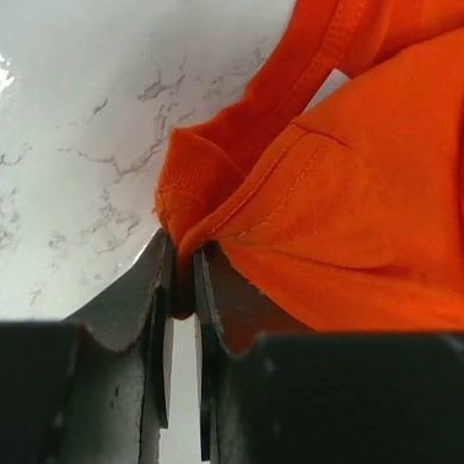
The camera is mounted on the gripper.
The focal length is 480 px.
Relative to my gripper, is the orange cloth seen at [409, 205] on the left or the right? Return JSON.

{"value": "right"}

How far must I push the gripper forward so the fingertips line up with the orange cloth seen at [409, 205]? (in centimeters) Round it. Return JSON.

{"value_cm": 5}

